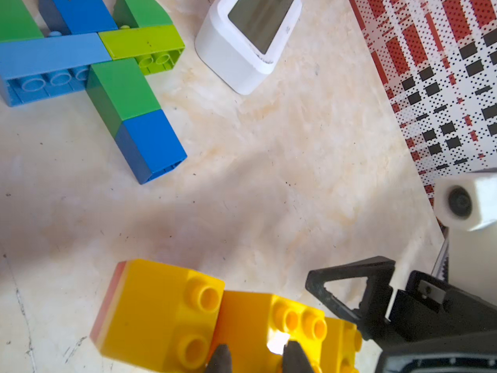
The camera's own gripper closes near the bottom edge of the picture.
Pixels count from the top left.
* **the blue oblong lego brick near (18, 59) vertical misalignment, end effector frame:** Up: 9 centimeters.
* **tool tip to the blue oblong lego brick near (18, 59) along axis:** 11 centimeters.
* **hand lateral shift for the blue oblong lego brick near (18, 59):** Left: 14 centimeters.
